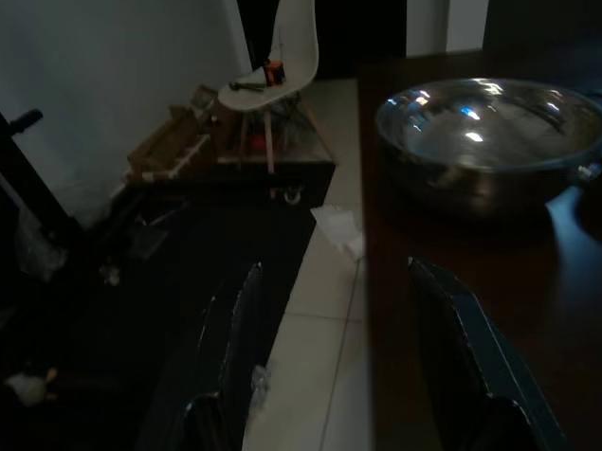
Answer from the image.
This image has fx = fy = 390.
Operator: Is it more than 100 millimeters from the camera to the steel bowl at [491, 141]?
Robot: Yes
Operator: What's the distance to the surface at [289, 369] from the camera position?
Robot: 986 millimeters
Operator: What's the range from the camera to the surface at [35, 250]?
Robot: 1161 millimeters
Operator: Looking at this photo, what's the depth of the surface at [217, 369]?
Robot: 69 millimeters
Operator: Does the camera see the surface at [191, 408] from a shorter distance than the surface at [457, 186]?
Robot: Yes
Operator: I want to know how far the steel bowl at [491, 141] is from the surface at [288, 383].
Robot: 796 millimeters
